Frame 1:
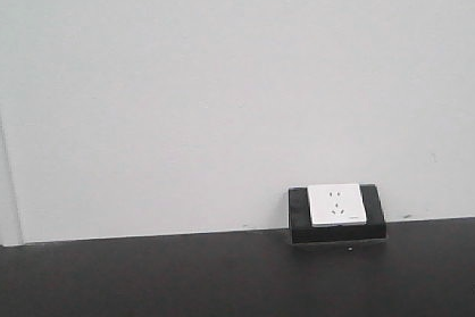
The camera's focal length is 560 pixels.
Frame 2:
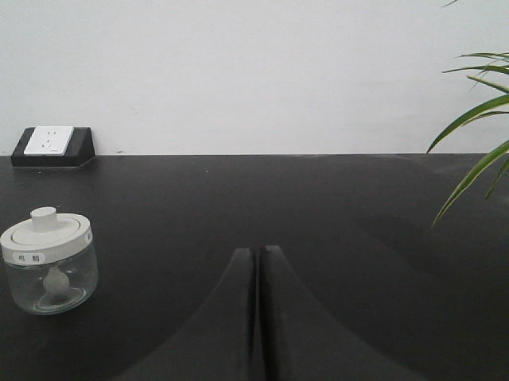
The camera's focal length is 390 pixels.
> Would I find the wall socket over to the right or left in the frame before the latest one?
right
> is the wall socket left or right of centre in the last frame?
left
